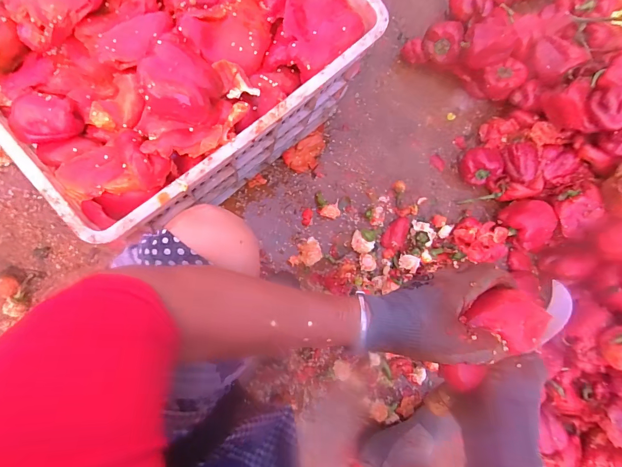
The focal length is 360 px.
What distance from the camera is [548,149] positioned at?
0.785 meters

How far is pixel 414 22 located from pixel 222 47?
0.586m

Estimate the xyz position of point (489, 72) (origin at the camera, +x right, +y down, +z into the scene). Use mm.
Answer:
(365, -330, 757)

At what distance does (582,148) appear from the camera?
30.01 inches

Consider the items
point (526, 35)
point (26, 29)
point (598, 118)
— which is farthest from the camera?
point (526, 35)

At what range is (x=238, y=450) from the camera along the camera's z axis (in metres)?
0.448

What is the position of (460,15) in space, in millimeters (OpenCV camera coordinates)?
(332, -487, 820)

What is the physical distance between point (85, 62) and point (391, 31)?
0.656 meters

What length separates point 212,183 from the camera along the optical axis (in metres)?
0.569

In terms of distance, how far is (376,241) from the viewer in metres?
0.801

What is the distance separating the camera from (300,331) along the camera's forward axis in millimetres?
285

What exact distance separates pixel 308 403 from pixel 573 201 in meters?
0.688

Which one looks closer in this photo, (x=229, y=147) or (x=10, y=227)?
(x=229, y=147)

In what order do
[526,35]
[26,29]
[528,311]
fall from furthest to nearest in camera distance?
[526,35]
[26,29]
[528,311]

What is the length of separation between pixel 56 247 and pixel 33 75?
1.234 ft

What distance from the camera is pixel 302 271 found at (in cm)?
76.5

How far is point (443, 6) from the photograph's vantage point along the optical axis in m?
0.864

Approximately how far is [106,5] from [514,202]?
2.718 feet

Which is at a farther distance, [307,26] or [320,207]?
[320,207]

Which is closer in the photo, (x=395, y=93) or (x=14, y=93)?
(x=14, y=93)

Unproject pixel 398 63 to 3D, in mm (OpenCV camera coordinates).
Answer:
(201, -392, 840)

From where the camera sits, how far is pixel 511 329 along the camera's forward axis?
12.94 inches

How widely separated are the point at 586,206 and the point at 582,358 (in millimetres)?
309
